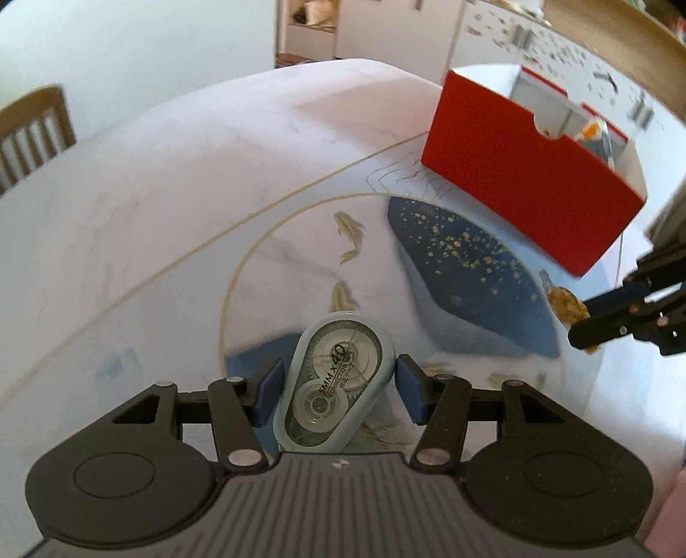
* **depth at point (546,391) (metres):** 0.182
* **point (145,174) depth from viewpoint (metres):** 0.255
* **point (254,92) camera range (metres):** 0.371
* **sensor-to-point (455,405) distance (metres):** 0.080
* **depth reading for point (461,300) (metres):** 0.218
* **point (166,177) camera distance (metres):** 0.255
